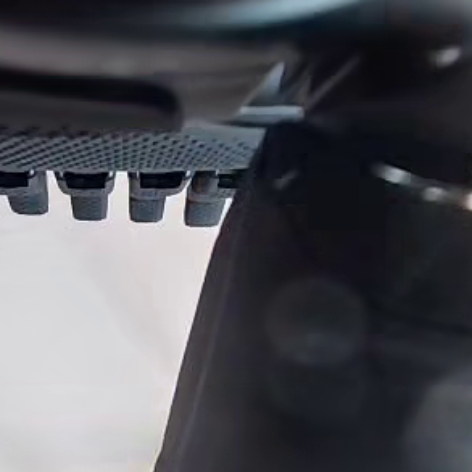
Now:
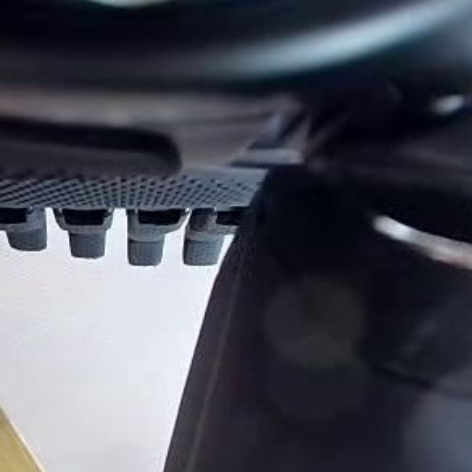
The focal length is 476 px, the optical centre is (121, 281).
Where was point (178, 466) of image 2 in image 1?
on the gripper
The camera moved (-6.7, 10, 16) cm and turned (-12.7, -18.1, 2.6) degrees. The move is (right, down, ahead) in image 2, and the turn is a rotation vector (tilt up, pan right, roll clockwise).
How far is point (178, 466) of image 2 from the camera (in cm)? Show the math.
Match in image 1: it moves with the camera, so can't triangulate
Estimated depth ≈ 6.9 cm
